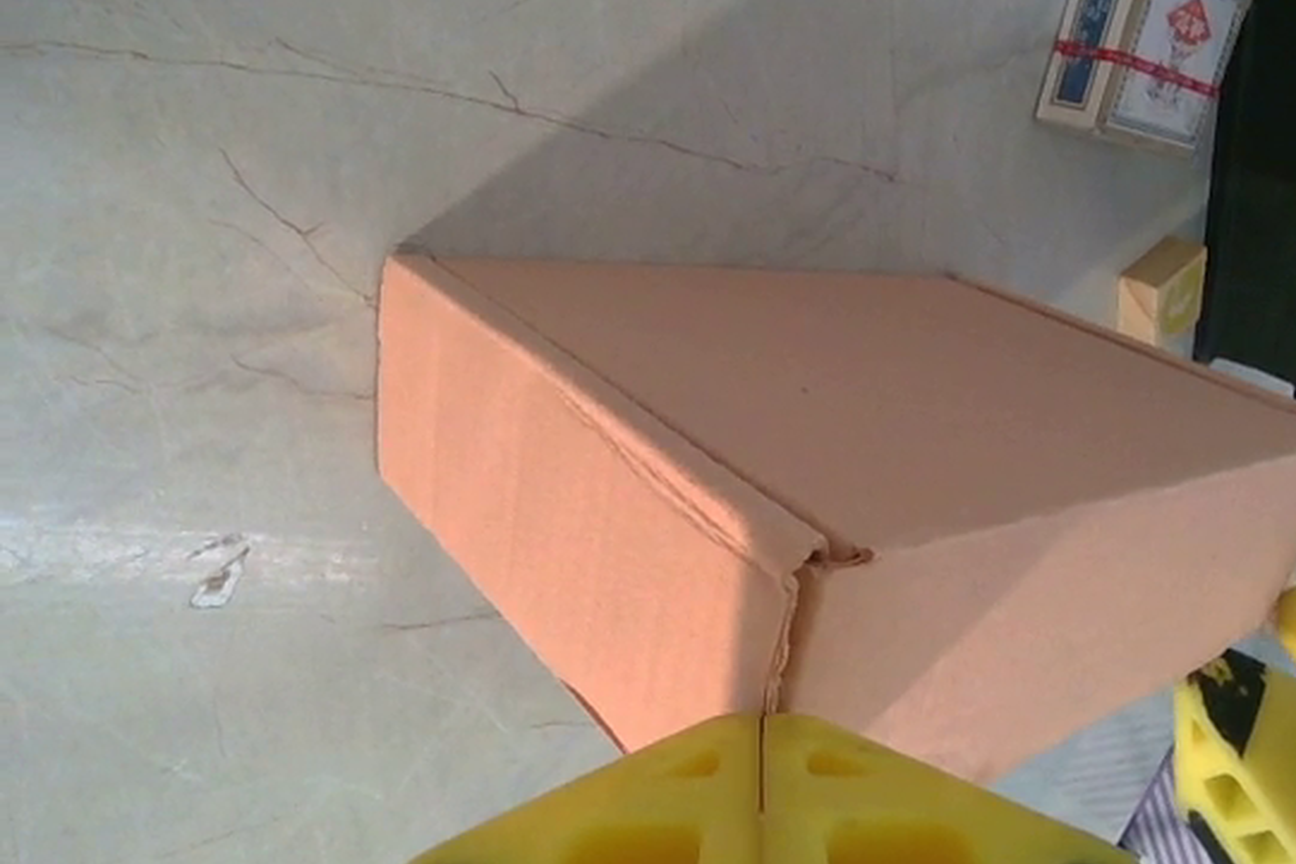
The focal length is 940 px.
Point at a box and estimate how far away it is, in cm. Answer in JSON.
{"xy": [928, 515], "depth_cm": 10.1}
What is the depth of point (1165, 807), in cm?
66.0
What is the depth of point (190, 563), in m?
0.150
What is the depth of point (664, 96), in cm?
17.3
